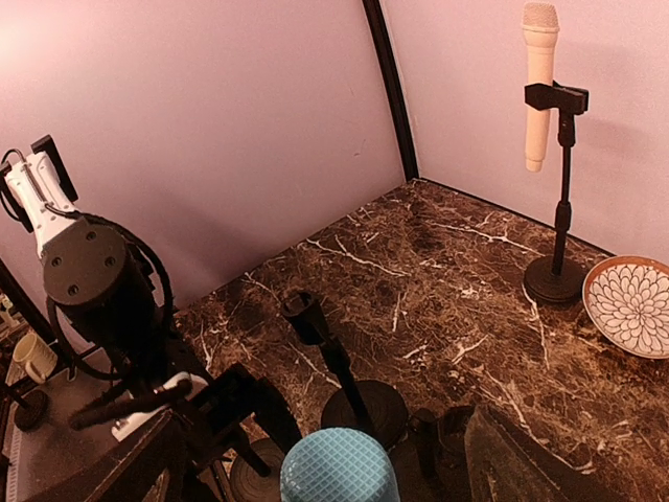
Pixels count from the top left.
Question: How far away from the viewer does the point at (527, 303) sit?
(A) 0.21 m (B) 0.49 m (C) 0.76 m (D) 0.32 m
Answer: B

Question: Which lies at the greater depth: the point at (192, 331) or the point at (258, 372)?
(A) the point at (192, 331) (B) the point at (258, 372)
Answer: A

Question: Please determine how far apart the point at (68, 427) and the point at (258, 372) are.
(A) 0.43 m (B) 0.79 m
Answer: A

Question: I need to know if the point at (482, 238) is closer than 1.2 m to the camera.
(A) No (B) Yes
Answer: B

